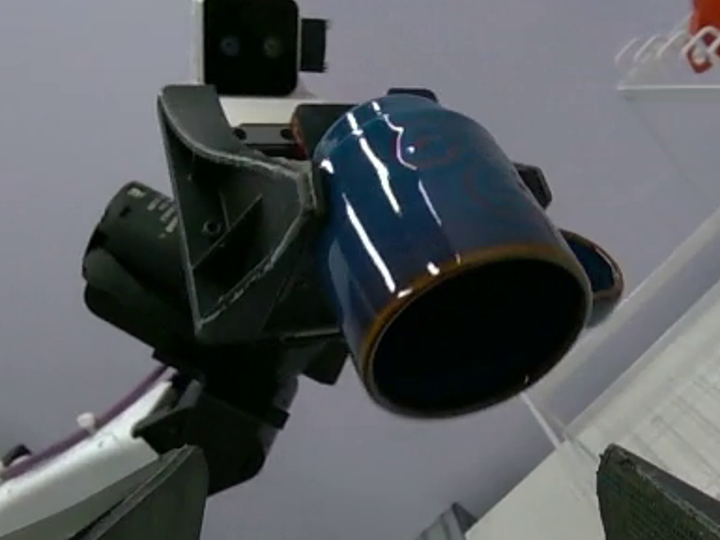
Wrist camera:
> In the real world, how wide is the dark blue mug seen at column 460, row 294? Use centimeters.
5.8 cm
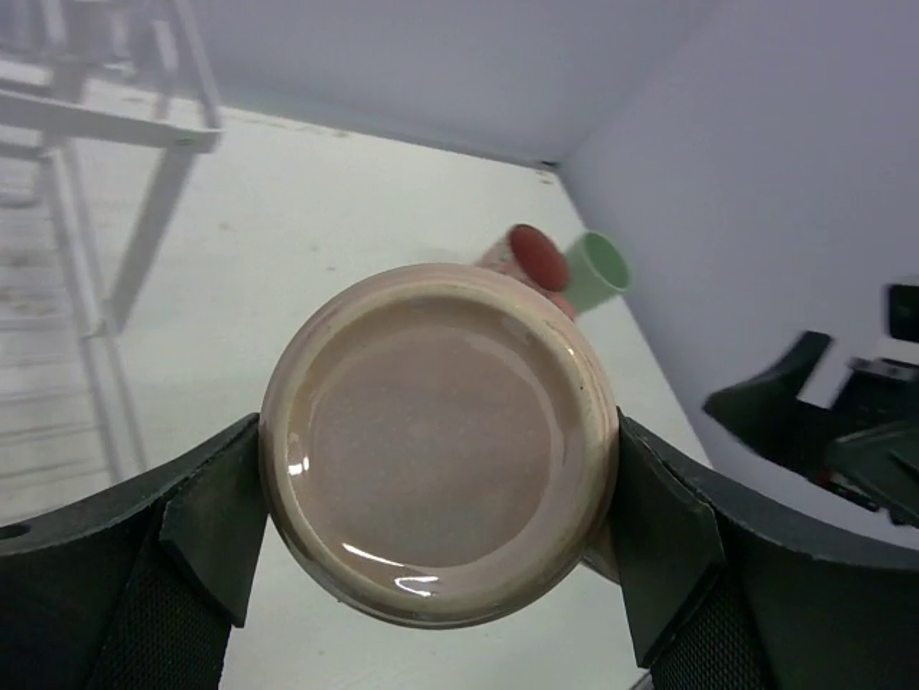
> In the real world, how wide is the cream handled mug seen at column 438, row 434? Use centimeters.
7.9 cm
